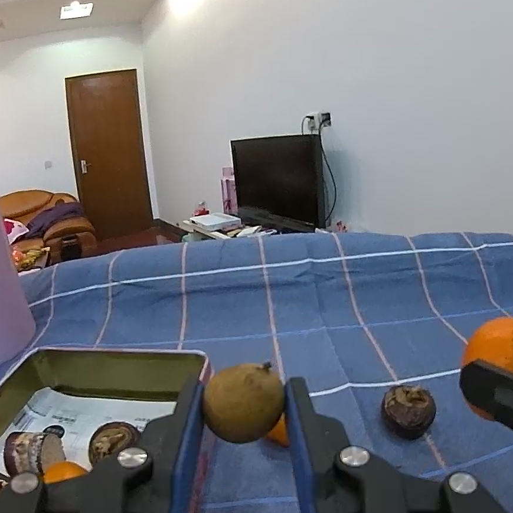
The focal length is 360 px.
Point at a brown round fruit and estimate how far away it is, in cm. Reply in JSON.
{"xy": [242, 404], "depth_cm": 10.4}
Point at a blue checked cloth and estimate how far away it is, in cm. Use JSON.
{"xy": [350, 313], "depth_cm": 35.8}
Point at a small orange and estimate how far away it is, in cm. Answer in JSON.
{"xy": [507, 342], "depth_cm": 11.7}
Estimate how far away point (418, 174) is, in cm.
121.5
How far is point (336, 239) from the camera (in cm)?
40.5
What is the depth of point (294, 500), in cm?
17.2
